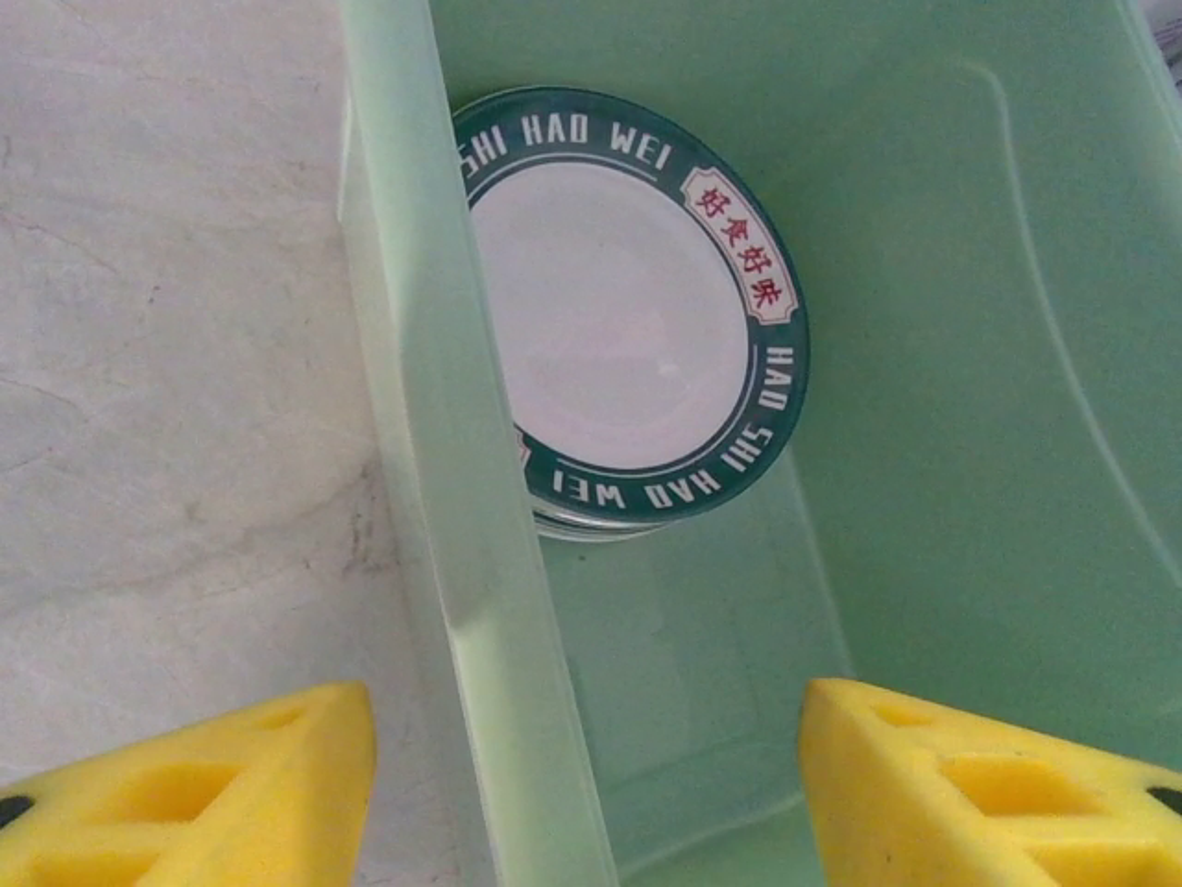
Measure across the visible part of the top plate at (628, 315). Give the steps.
True size: about 18.1 cm
Edges: (600, 93), (690, 514)
Size in pixels = sqrt((690 - 600)^2 + (514 - 93)^2) = 431 px
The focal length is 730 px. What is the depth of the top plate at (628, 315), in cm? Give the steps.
Depth = focal length * true size / size in pixels = 730 * 18.1 / 431 = 30.7 cm
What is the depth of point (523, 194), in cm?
29.2
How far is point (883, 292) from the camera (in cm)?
31.5
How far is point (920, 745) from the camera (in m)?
0.07
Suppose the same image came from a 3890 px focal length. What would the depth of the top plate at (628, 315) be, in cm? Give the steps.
Depth = focal length * true size / size in pixels = 3890 * 18.1 / 431 = 163.4 cm
